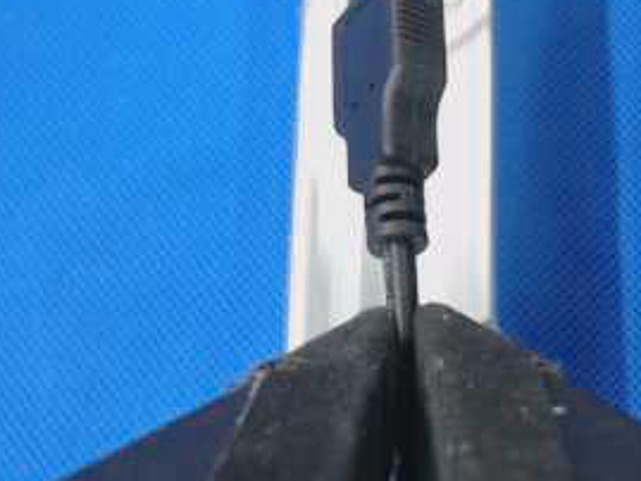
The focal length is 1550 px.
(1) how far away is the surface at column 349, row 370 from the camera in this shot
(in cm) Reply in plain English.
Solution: The surface at column 349, row 370 lies at roughly 13.2 centimeters from the camera.
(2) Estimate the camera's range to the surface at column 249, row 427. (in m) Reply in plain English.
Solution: Measured from the camera, the surface at column 249, row 427 is 0.118 meters away.
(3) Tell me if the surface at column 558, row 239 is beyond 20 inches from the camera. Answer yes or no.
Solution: No
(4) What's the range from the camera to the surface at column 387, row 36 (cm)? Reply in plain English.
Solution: Looking through the camera, the surface at column 387, row 36 is about 14.9 centimeters away.
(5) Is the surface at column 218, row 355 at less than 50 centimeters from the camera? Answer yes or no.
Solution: Yes
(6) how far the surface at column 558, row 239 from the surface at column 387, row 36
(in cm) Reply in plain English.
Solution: The distance of the surface at column 558, row 239 from the surface at column 387, row 36 is about 10.9 centimeters.
